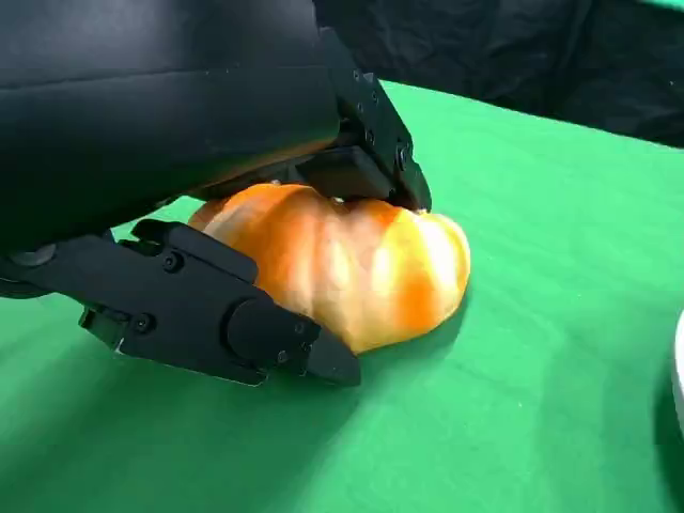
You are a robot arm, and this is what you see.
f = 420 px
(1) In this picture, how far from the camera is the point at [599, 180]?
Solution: About 0.275 meters
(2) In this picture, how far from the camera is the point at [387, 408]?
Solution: About 0.134 meters
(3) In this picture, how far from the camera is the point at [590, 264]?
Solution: About 0.199 meters
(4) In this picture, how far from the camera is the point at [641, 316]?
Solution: About 0.171 meters
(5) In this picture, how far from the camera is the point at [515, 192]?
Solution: About 0.257 meters
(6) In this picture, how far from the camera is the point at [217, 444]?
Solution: About 0.124 meters
